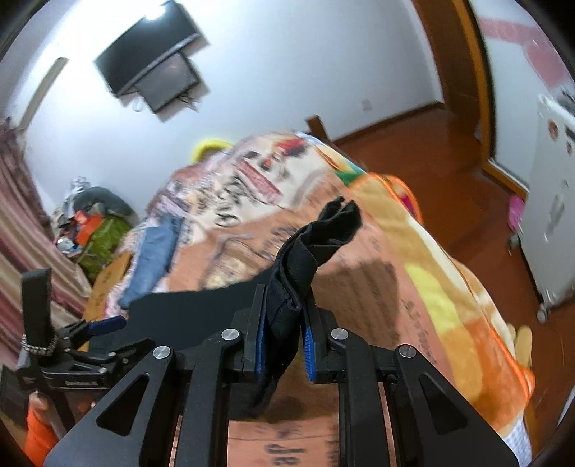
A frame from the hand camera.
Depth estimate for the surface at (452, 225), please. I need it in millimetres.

821 millimetres, roughly.

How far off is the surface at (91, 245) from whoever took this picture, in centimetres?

About 126.8 centimetres.

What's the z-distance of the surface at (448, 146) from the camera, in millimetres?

1147 millimetres.

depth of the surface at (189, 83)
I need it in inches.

Looks like 44.0 inches.

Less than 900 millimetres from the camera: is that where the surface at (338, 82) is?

No

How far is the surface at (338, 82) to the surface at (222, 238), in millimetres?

1597 millimetres or so.

